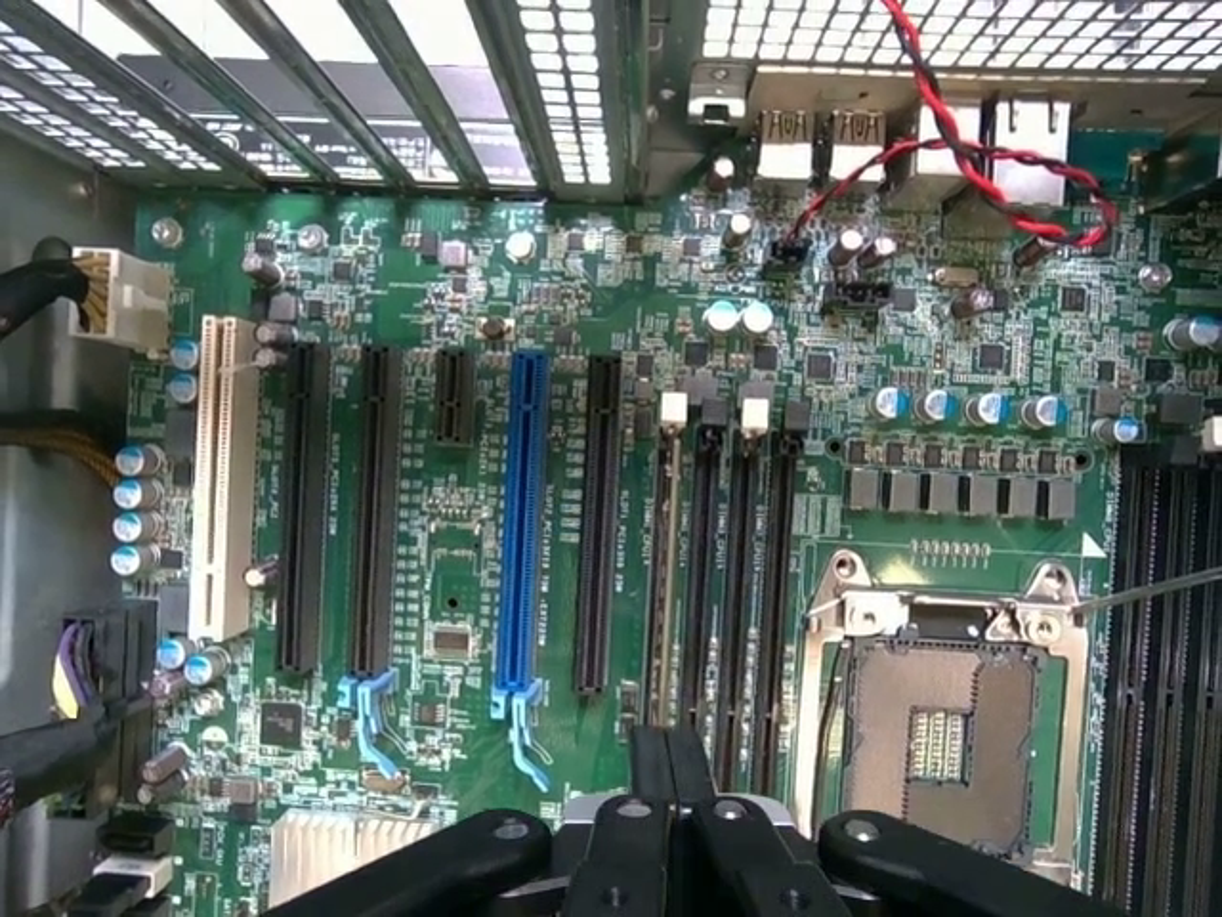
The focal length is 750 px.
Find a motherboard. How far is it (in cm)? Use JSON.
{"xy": [524, 482], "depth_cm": 20.4}
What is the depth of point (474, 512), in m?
0.210
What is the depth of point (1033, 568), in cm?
20.4
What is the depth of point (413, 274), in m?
0.210
